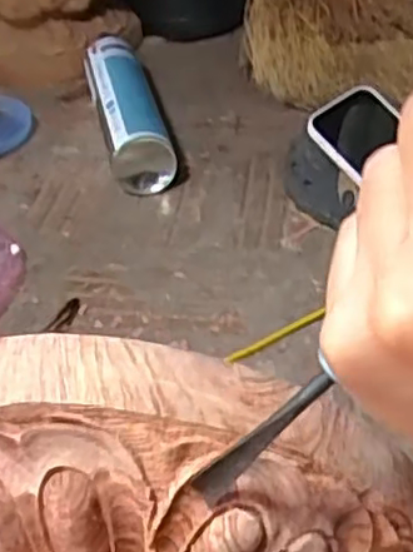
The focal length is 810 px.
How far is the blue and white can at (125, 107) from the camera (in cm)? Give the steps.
Opposite edges: (102, 38), (156, 195)
Real size ≈ 17.7 cm
Size in the image = √((156 − 102)² + (195 − 38)²) = 166 px
Depth = focal length × real size / size in the image = 810 × 17.7 / 166 = 86.4 cm
